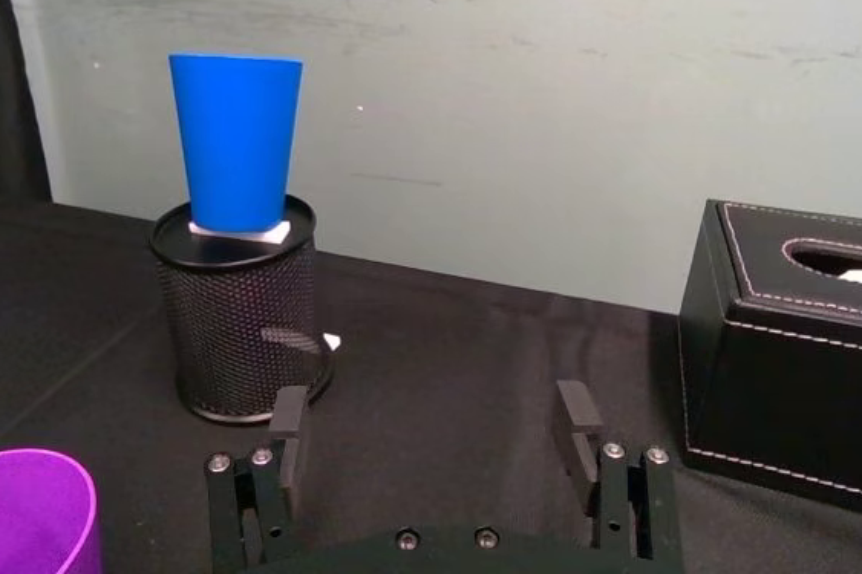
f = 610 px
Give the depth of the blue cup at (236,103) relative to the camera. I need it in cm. ~26.5 cm.
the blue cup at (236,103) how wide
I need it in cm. ~5.0 cm.
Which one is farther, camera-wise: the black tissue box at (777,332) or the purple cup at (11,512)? The black tissue box.
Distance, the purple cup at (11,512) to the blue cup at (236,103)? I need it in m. ~0.171 m.
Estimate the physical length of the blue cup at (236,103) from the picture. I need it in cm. ~8.0 cm.
